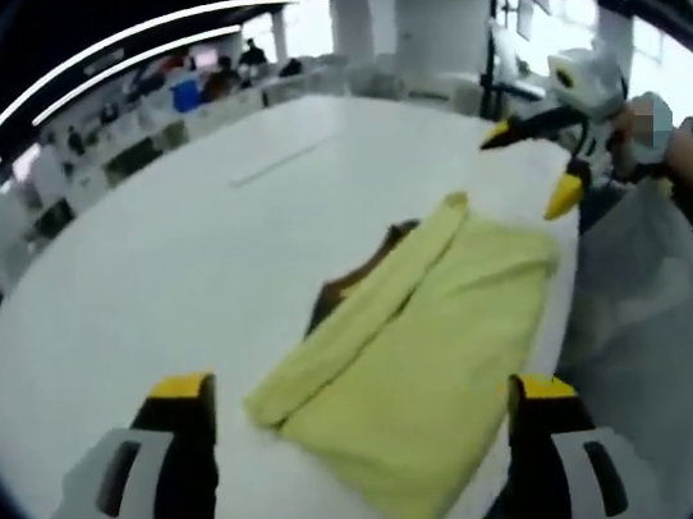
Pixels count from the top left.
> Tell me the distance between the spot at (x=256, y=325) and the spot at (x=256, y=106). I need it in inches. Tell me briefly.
Straight-line distance, the spot at (x=256, y=325) to the spot at (x=256, y=106): 98.6 inches.
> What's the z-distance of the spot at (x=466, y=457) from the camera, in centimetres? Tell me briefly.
The depth of the spot at (x=466, y=457) is 14.3 centimetres.
